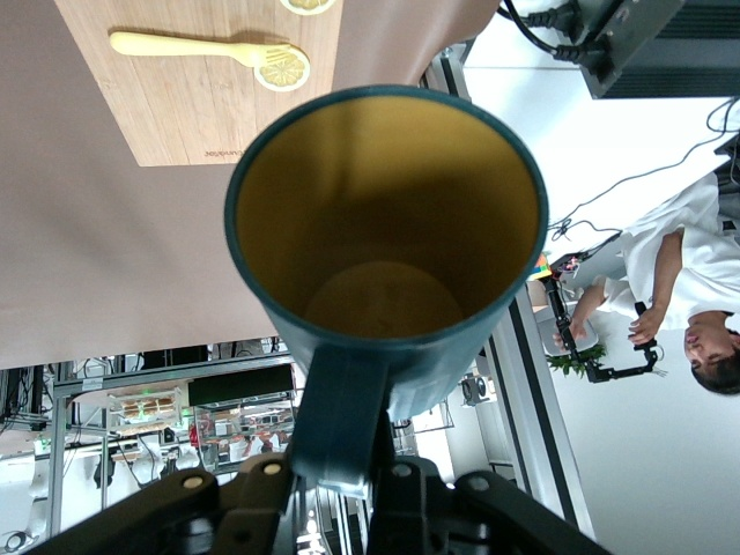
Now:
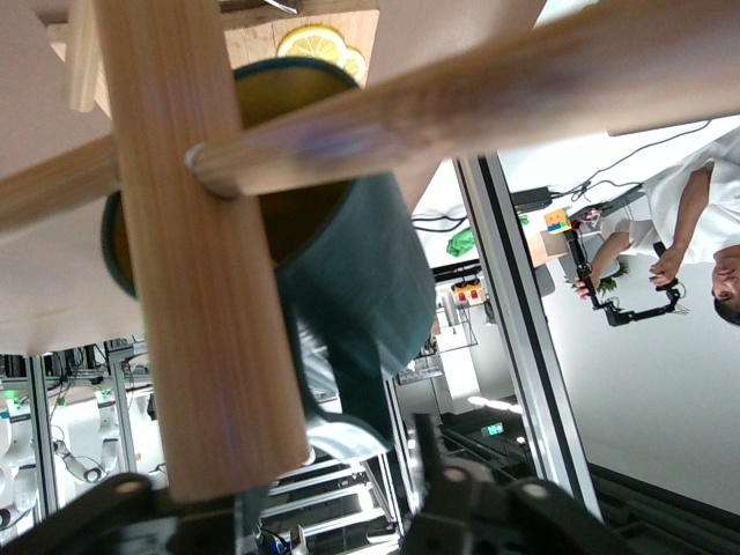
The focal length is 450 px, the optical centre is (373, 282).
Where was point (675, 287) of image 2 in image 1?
[653, 349]
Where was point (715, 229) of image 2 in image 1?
[688, 294]
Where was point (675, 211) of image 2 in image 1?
[652, 274]
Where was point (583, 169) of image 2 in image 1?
[565, 203]
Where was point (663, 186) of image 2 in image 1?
[639, 250]
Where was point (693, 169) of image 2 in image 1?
[665, 233]
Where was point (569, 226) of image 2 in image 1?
[549, 272]
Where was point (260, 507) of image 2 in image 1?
on the gripper
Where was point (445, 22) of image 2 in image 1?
out of view
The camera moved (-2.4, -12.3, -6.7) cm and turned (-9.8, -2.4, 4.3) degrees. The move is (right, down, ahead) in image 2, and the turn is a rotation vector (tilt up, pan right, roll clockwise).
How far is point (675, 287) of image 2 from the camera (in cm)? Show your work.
Match in image 1: (653, 349)
Lens distortion: small
With the camera's turn undone = (653, 349) rotated by (9.8, 2.4, -4.3) degrees = (679, 250)
Parallax in y = 250 − 287 = -37 px
Pixels from centre = 250 − 282 = -32 px
Depth = (focal length × move down − pixels from centre × move ahead) / parallax = (450 × (-12.3) − (-32) × (-6.7)) / (-37) = (-5535 − 214.4) / (-37) = -5749.4 / (-37) = 155.4 cm
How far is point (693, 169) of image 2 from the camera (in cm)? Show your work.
Match in image 1: (665, 233)
Lens distortion: small
With the camera's turn undone = (665, 233) rotated by (9.8, 2.4, -4.3) degrees = (697, 126)
Parallax in y = 126 − 169 = -43 px
Pixels from centre = 126 − 282 = -156 px
Depth = (focal length × move down − pixels from centre × move ahead) / parallax = (450 × (-12.3) − (-156) × (-6.7)) / (-43) = (-5535 − 1045.2) / (-43) = -6580.2 / (-43) = 153.0 cm
